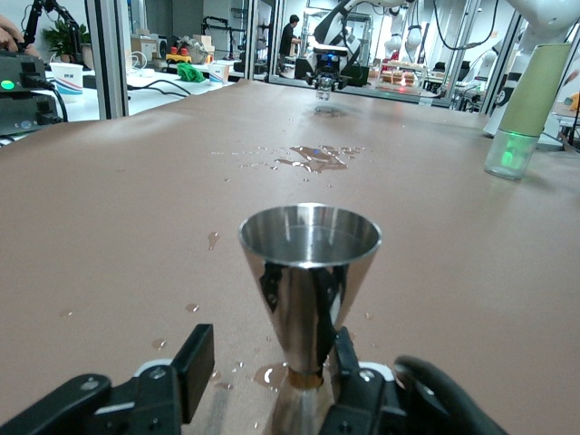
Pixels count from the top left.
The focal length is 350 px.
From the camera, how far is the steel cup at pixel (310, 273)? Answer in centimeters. about 10.6 cm
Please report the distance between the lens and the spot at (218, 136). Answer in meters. about 0.691 m
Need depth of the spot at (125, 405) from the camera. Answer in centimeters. about 10.6 cm
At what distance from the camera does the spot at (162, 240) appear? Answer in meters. about 0.324 m
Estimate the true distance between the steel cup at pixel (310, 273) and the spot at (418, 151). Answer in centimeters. about 75.4 cm
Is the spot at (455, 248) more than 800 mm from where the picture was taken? no
